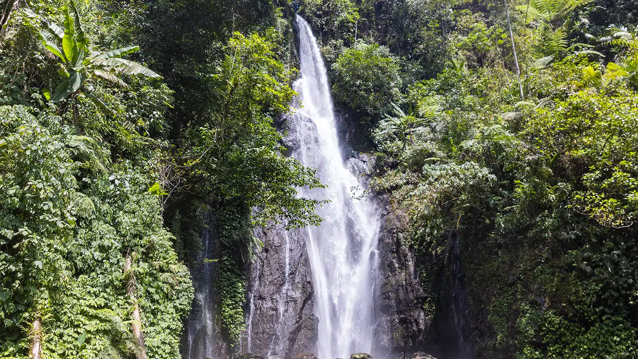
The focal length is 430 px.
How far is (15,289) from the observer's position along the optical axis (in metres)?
6.06

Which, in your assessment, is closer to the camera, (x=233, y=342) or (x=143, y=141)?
(x=143, y=141)

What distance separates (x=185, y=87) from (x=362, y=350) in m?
10.8

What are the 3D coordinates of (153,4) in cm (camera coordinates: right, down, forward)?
(-485, -520, 1310)

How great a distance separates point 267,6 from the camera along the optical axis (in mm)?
15858

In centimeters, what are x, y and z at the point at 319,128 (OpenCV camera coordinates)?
(6, -242, 2041)

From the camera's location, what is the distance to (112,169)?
903cm

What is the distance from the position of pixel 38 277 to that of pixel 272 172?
6.18 m

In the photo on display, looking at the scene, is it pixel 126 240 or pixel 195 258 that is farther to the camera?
pixel 195 258

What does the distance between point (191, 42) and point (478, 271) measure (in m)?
10.9

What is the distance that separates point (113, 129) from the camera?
936 centimetres

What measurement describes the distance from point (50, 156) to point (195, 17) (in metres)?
8.32

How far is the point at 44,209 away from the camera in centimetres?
622

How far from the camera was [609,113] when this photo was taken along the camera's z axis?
29.2 feet

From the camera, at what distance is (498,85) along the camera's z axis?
50.7 ft

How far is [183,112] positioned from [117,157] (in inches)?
151

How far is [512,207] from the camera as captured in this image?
10638 mm

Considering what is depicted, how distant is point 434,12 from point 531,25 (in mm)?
6998

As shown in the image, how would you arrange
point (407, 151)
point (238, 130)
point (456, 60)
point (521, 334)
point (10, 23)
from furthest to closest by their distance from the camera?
point (456, 60) > point (407, 151) > point (238, 130) > point (521, 334) > point (10, 23)

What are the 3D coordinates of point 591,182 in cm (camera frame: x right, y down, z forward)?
(585, 6, 872)

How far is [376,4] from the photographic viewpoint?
28347mm

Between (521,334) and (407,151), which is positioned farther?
(407,151)

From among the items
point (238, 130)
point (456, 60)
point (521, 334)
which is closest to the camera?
point (521, 334)
